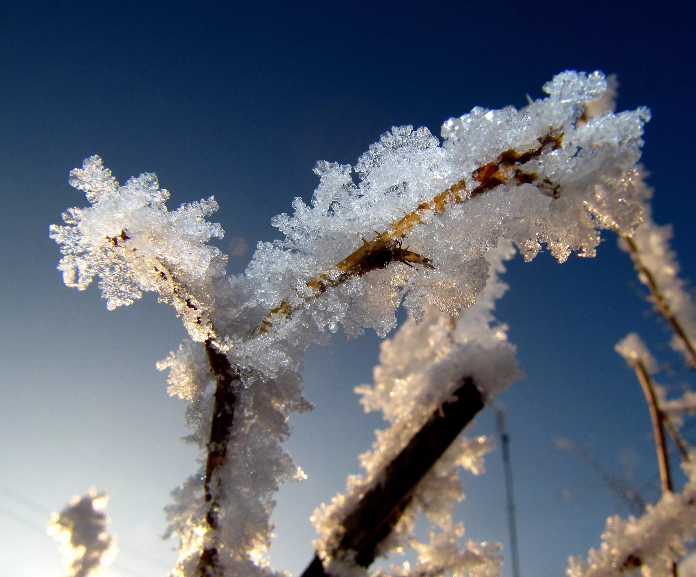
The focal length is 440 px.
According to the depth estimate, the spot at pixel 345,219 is 55 millimeters from the camera.
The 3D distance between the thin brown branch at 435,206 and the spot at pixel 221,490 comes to 46 millimeters.
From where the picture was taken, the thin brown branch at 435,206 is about 48 millimeters away.
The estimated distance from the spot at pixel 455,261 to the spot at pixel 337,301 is 15 millimeters.
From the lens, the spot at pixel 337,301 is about 55 millimeters away.
